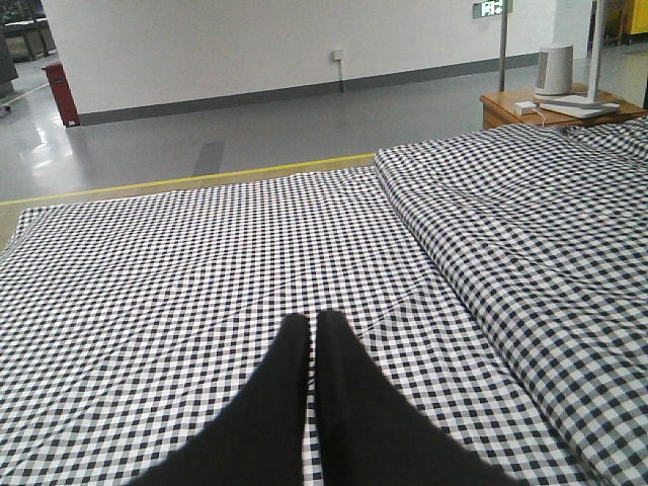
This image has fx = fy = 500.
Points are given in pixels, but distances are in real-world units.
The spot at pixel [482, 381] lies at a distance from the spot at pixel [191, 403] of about 0.41 meters.
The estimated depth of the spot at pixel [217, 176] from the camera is 2.92 meters.
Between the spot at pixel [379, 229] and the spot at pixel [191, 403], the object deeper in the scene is the spot at pixel [379, 229].
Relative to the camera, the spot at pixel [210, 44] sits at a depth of 4.13 meters.
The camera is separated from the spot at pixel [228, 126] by 3.85 meters.
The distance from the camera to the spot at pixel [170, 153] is 3.42 meters.
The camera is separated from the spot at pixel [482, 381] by 0.69 meters.
